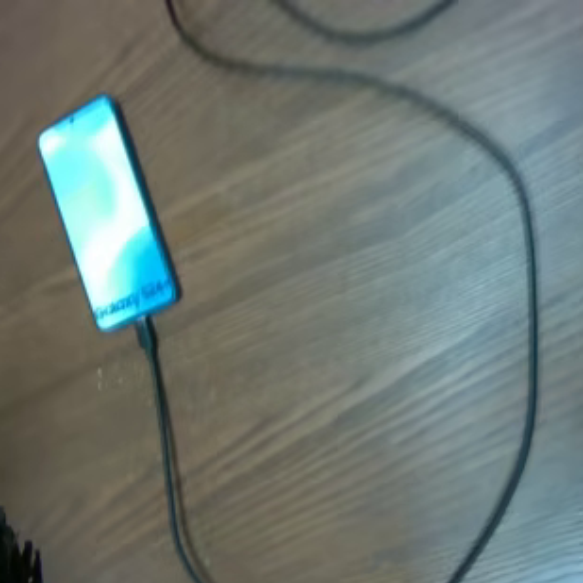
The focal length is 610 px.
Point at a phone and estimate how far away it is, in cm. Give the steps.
Location: (100, 195)
Edge pixels: (74, 112), (140, 315)
Size in pixels = sqrt((140 - 74)^2 + (315 - 112)^2) = 213 px
Physical size ≈ 15.5 cm
Depth = focal length * physical size / size in pixels = 610 * 15.5 / 213 = 44.4 cm
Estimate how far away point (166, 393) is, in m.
0.446
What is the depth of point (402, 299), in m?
0.383
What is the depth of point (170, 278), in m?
0.429
